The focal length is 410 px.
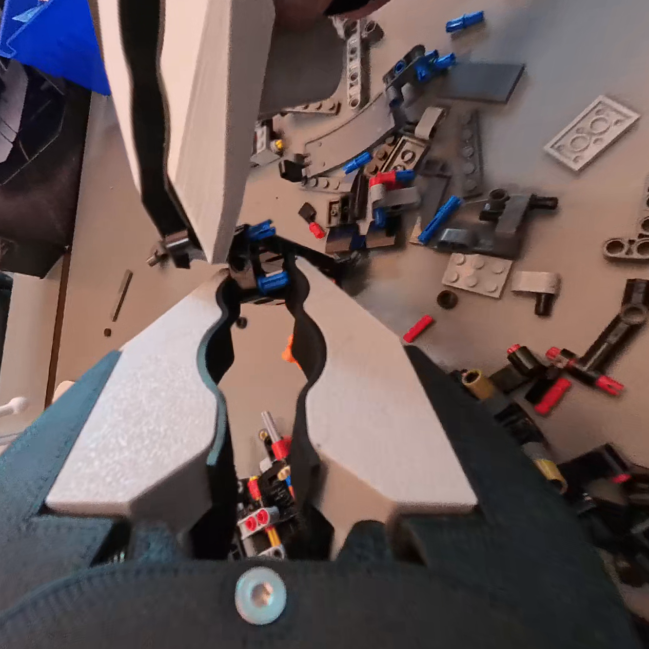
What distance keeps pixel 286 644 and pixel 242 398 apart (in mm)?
215

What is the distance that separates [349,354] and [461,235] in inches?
4.49

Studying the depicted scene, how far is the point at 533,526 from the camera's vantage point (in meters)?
0.067

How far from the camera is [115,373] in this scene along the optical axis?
8.2 centimetres

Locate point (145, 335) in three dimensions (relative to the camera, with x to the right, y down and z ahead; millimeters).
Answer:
(-43, 2, 93)

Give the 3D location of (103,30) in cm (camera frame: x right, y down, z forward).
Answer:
(-6.6, -8.8, 11.0)

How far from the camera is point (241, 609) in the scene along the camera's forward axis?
0.162ft

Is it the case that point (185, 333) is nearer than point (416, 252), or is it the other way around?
point (185, 333)

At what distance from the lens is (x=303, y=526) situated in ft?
0.632

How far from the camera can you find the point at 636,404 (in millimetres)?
158

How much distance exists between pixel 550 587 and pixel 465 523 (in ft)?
0.038

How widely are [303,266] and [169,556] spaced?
8.6 cm

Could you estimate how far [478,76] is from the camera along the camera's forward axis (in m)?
0.195

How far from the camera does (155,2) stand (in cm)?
10.4

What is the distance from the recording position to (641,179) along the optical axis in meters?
0.163

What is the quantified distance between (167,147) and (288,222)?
156 millimetres

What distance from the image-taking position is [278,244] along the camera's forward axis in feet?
0.428

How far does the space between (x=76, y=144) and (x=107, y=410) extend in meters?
0.478

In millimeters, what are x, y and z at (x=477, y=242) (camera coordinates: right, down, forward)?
(63, -36, 187)
